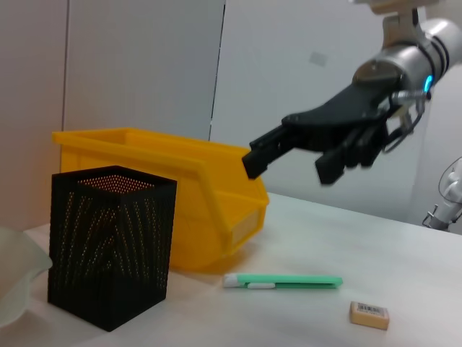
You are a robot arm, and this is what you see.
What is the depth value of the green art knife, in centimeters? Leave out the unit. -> 43.9
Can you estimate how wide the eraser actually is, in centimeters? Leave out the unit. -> 1.9
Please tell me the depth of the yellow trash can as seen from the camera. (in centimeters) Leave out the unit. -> 43.9
